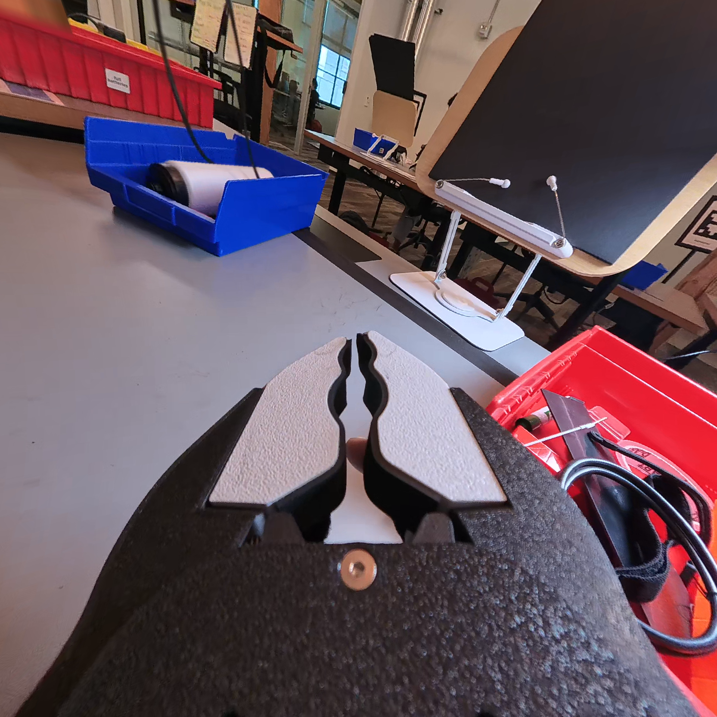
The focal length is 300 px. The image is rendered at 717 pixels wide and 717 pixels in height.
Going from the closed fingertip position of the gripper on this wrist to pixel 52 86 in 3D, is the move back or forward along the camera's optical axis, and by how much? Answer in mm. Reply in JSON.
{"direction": "forward", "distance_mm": 444}

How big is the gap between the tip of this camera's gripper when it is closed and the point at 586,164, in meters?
0.417

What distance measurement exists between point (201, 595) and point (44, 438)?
220 mm

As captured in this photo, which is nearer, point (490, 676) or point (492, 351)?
point (490, 676)

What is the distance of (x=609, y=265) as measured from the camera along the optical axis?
1.150ft

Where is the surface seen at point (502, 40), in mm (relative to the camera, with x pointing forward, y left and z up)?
(422, -202, 446)

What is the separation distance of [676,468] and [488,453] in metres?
0.398

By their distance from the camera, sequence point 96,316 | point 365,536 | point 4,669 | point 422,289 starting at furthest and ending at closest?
point 422,289 > point 96,316 > point 365,536 > point 4,669

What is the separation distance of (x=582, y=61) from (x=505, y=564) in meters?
0.571

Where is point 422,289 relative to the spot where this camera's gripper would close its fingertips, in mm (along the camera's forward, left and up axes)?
(398, -116, 115)

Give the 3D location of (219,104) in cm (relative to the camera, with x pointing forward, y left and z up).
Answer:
(295.2, 136.5, 249.4)

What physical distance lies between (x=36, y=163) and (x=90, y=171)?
169 mm

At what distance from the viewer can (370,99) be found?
455.6 cm

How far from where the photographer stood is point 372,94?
456.5 cm

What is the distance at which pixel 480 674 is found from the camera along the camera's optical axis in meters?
0.039

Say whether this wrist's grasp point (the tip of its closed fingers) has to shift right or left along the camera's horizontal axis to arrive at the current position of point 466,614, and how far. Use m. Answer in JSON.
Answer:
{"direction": "right", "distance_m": 0.017}

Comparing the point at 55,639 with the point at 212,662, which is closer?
the point at 212,662

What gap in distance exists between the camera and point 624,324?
4.273ft

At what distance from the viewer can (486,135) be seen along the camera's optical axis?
1.402ft

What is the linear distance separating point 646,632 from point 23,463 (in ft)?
1.163

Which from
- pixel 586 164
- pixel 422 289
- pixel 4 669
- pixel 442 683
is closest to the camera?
pixel 442 683

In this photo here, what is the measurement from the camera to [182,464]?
7.2cm

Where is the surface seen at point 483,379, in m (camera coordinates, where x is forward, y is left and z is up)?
(0.386, -0.160, -0.028)

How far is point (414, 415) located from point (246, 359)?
0.239 m

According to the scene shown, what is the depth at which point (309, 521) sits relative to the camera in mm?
72

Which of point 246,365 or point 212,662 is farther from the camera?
point 246,365

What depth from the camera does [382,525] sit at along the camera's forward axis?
20.8 centimetres
